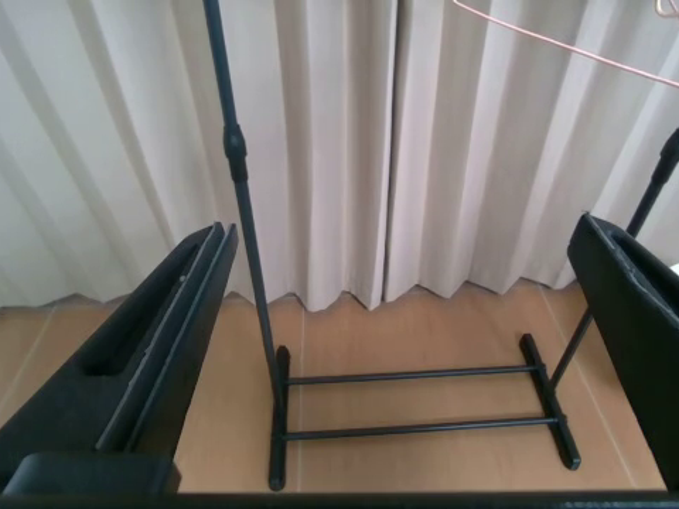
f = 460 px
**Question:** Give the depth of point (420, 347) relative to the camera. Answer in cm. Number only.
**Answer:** 141

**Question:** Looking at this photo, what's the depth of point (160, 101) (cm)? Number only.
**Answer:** 108

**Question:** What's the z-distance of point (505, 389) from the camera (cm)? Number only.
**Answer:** 130

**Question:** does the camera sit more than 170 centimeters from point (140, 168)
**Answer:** No.

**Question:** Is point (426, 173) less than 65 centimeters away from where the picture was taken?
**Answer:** No.

